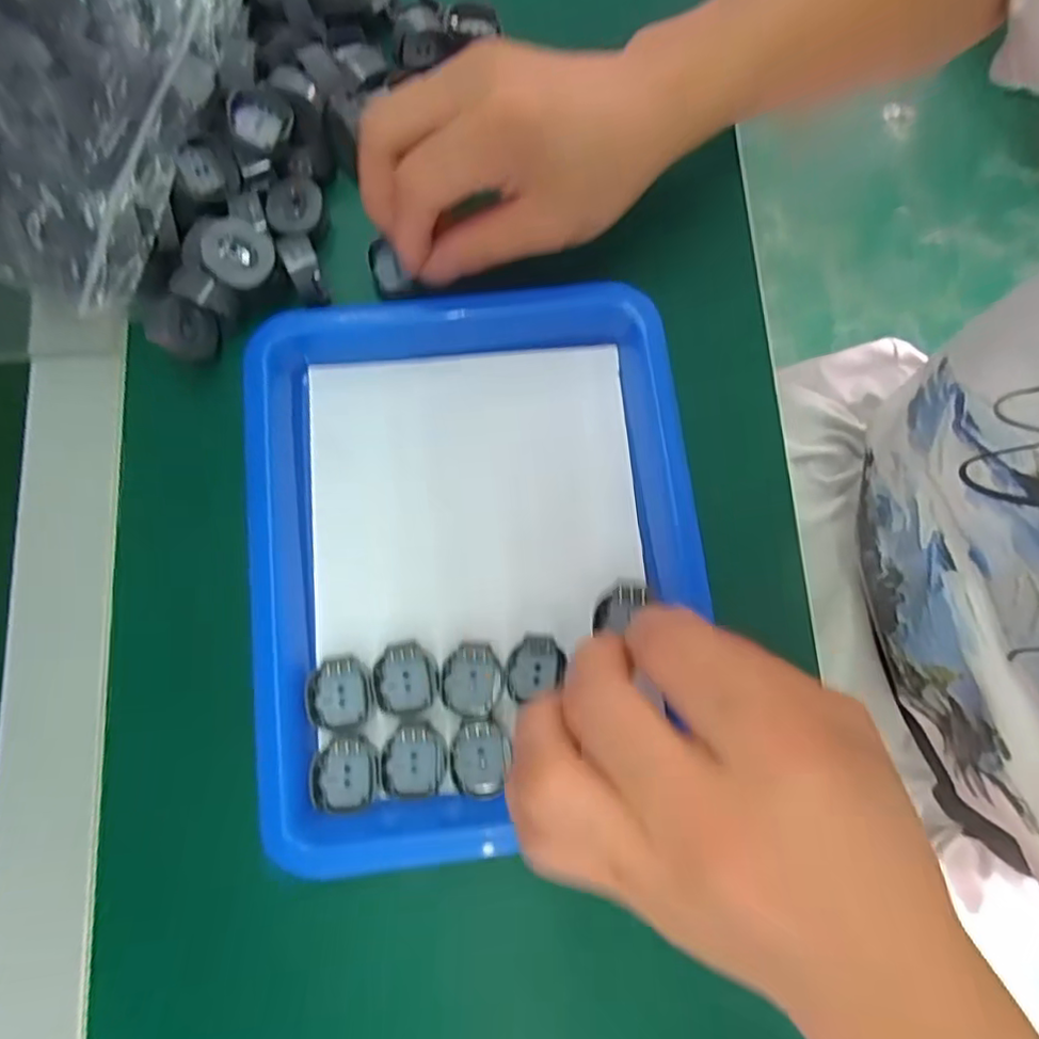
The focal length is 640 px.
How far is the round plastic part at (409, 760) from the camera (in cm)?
24.5
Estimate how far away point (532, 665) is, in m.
0.252
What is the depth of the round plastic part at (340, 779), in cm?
24.3
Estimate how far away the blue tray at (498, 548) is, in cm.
26.1
